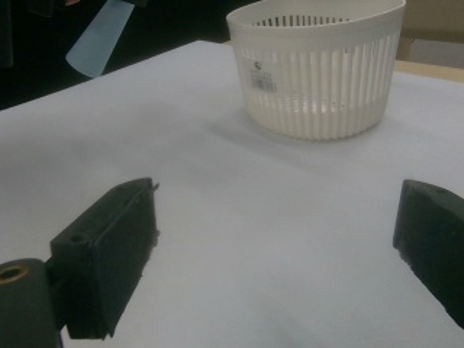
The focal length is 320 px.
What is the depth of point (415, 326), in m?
0.15
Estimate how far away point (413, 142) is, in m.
0.27
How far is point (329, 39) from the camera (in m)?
0.23
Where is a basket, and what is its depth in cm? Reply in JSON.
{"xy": [316, 68], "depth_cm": 25.1}
